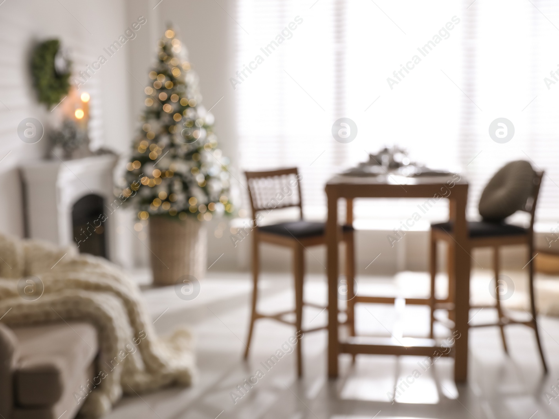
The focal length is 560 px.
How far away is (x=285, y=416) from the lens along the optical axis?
2318 millimetres

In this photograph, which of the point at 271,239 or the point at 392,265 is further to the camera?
the point at 392,265

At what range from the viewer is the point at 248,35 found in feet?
16.2

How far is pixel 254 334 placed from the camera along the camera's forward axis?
333cm

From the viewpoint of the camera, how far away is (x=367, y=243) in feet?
16.3

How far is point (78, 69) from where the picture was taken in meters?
4.04

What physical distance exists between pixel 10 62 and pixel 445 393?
9.50 feet

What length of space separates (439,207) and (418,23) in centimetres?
157

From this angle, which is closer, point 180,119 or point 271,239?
point 271,239

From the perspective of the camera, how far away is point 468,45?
4765 millimetres

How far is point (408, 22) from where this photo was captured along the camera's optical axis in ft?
15.7

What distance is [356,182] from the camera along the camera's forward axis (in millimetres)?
2558

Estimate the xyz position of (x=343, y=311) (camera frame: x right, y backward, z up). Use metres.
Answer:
(0.34, -3.01, -0.54)

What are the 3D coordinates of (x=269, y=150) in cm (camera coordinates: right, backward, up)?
(-9, -505, 52)

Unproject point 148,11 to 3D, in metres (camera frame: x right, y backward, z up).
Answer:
(-1.16, -4.97, 1.76)

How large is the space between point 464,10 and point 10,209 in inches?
151

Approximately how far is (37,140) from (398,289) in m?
2.76

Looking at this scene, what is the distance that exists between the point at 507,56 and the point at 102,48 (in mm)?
3330

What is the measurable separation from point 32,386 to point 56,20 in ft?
9.11

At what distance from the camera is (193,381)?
2.65 m

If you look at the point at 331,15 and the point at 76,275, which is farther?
the point at 331,15
